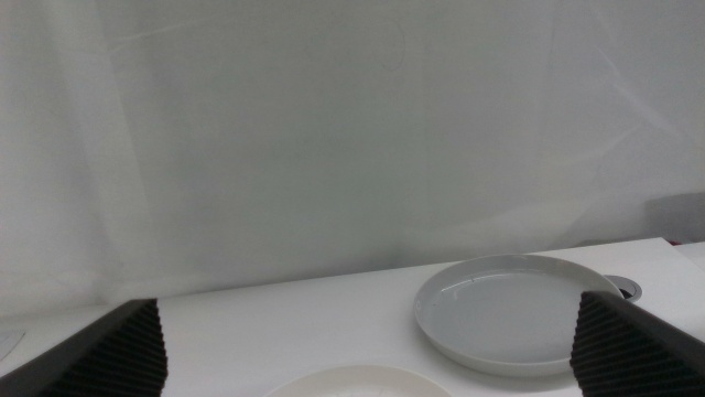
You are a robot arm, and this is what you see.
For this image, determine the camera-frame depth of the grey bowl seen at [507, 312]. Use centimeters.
48.4 centimeters from the camera.
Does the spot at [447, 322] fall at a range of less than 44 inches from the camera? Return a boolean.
True
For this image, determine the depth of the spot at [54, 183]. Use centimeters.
Depth: 58.9 centimeters.
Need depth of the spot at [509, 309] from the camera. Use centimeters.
Approximately 48.8 centimeters.
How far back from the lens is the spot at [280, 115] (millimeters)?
I'd estimate 573 millimeters.
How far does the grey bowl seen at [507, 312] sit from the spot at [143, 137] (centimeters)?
43.6 centimeters or so.
